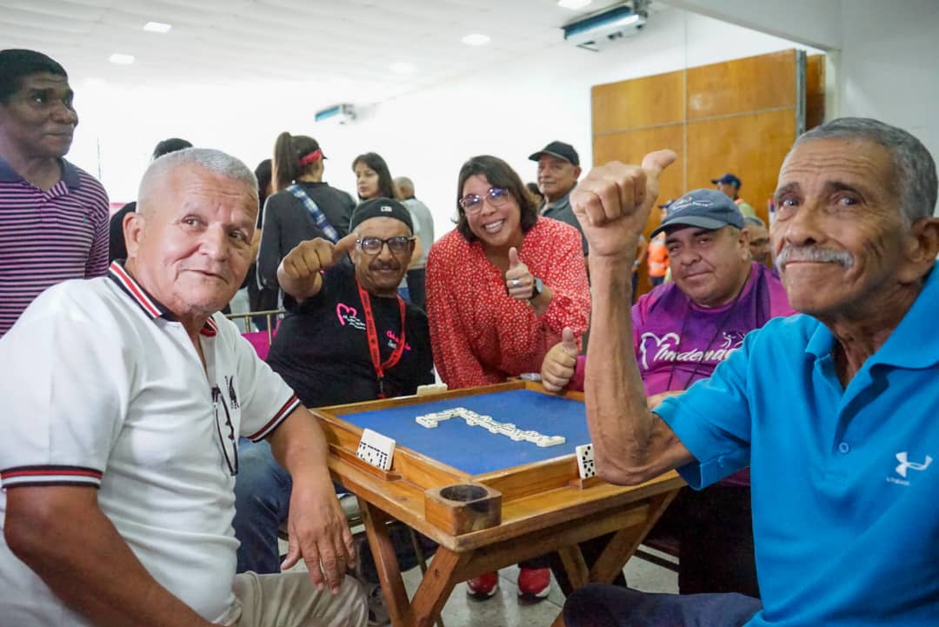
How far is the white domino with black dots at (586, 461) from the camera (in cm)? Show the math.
Edges: (583, 444), (588, 478)
Real span ≈ 7.1 cm
Span in the image = √((588 - 583)² + (478 - 444)²) = 34 px
Focal length ≈ 680 px
Distance from the camera = focal length · real span / span in the image = 680 · 7.1 / 34 = 142.0 cm
